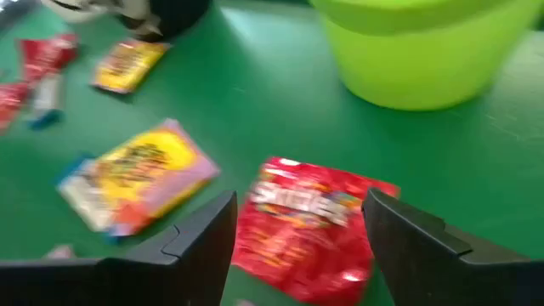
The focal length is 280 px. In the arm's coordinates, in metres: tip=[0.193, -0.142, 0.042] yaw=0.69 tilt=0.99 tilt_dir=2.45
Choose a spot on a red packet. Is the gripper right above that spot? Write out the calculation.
Red packet: pixel (309, 226)
Going straight down, the gripper lands at: (319, 234)
Error right in the image ≈ -0.005 m
Error up in the image ≈ 0.005 m
Image right, in the arm's axes = (cos(yaw), sin(yaw)) = (cos(0.69), sin(0.69)) = (0.771, 0.637)
Image up, in the arm's axes = (-sin(yaw), cos(yaw)) = (-0.637, 0.771)
Move = error right * image right + error up * image up = -0.005 * (0.771, 0.637) + 0.005 * (-0.637, 0.771) = (-0.007, 0.001) m
Goal = tip + move = (0.193, -0.142) + (-0.007, 0.001) = (0.186, -0.141) m
Distance to move = sqrt((-0.007)^2 + 0.001^2) = 0.007 m
Lined up (within 0.02 m)? 0.007 < 0.02, so yes
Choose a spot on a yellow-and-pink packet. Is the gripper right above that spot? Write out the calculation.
Yellow-and-pink packet: pixel (135, 183)
Going straight down, the gripper lands at: (319, 234)
Error right in the image ≈ -0.125 m
Error up in the image ≈ 0.046 m
Image right, in the arm's axes = (cos(yaw), sin(yaw)) = (cos(0.69), sin(0.69)) = (0.771, 0.637)
Image up, in the arm's axes = (-sin(yaw), cos(yaw)) = (-0.637, 0.771)
Move = error right * image right + error up * image up = -0.125 * (0.771, 0.637) + 0.046 * (-0.637, 0.771) = (-0.126, -0.044) m
Goal = tip + move = (0.193, -0.142) + (-0.126, -0.044) = (0.067, -0.186) m
Distance to move = sqrt((-0.126)^2 + (-0.044)^2) = 0.133 m
Lined up (within 0.02 m)? 0.133 >= 0.02, so no
